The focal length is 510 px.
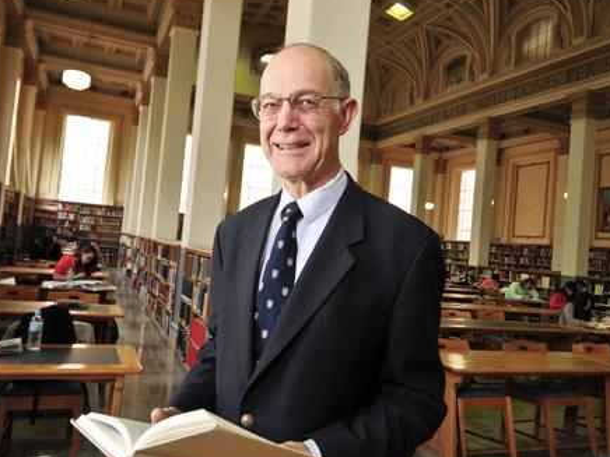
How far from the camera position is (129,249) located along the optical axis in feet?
43.7

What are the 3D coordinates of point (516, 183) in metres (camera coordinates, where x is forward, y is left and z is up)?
(16.54, -6.81, 1.43)

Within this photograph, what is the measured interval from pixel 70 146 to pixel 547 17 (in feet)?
48.7

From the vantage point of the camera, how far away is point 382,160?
1838 centimetres

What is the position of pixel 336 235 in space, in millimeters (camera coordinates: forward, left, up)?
(973, -60, -14)

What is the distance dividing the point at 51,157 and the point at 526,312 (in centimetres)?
1565

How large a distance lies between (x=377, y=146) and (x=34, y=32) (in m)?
10.9

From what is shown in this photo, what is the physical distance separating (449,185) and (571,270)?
939 centimetres

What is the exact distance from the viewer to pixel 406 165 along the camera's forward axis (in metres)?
19.6

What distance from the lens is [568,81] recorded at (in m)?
10.5

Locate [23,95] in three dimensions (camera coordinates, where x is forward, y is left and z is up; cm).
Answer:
(1431, 808, 381)

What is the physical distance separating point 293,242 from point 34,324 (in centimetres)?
239

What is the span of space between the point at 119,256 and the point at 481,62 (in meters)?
12.0

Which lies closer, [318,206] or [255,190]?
[318,206]

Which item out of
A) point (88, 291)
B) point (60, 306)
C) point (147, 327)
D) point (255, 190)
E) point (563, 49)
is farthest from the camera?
point (255, 190)

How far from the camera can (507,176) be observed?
17.0 m

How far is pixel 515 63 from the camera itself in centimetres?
1232

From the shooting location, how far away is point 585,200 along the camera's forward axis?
32.0 ft

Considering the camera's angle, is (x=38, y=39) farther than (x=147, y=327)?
Yes

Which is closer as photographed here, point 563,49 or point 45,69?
point 563,49

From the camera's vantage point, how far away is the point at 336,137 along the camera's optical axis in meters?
1.03

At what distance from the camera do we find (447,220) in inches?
740

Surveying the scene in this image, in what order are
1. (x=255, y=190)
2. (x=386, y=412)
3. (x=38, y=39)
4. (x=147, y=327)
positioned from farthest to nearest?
(x=255, y=190) → (x=38, y=39) → (x=147, y=327) → (x=386, y=412)
